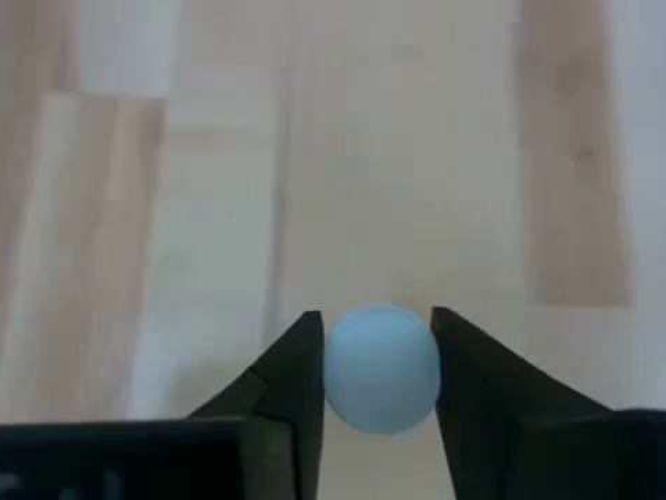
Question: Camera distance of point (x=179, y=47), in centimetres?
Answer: The camera is 17.8 centimetres from point (x=179, y=47).

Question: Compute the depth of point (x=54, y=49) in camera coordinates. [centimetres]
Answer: The camera is 17.5 centimetres from point (x=54, y=49).

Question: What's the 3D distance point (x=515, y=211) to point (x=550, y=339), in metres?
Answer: ~0.049 metres

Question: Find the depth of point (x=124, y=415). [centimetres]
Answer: Depth: 14.9 centimetres.

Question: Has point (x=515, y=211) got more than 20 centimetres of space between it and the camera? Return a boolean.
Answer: False

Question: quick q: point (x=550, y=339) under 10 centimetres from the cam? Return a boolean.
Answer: False

